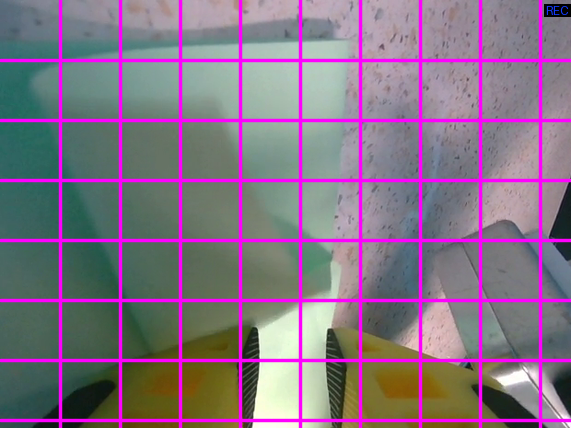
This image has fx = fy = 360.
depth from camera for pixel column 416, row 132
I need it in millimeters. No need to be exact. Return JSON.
{"estimate_mm": 125}
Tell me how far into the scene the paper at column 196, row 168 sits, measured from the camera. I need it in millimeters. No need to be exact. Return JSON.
{"estimate_mm": 66}
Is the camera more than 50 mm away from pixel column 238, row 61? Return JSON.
{"estimate": true}
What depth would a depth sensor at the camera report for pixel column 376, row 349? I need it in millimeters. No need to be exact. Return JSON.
{"estimate_mm": 75}
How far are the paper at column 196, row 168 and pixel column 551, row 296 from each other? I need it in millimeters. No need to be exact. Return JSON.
{"estimate_mm": 78}
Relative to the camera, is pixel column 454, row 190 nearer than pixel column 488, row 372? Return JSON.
{"estimate": false}
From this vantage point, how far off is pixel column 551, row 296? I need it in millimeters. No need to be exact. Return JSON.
{"estimate_mm": 75}
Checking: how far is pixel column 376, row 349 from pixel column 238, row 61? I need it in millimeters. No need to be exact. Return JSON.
{"estimate_mm": 63}
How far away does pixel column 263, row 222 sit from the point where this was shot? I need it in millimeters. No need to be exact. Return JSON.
{"estimate_mm": 82}
